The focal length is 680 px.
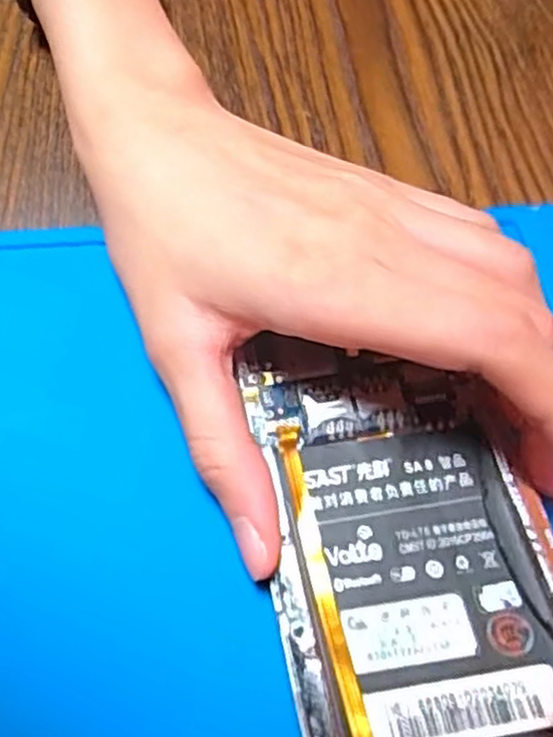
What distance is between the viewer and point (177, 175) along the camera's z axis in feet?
0.595

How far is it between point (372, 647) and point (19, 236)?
0.147 metres

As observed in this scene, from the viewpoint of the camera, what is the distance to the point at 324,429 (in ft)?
0.638

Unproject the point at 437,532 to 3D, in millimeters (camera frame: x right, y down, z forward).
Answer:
(37, 36, 194)

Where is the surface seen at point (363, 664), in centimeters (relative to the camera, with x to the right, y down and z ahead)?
(1.7, 6.2, 18.2)

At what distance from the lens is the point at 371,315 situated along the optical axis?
16.0 cm

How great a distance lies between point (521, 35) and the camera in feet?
0.865

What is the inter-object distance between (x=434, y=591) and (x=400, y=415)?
0.132 feet

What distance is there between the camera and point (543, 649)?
0.619 ft

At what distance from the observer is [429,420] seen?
20.1 cm

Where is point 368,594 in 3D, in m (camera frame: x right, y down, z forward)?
(0.019, 0.049, 0.187)

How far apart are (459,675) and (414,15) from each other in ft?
0.723

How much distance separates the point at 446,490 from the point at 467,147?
0.398ft

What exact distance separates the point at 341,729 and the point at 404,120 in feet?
0.600

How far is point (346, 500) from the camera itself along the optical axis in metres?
0.194

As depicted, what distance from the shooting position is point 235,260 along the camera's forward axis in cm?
16.9

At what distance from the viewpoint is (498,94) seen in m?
0.252

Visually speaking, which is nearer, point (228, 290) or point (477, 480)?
point (228, 290)

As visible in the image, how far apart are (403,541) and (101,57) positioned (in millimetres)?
158
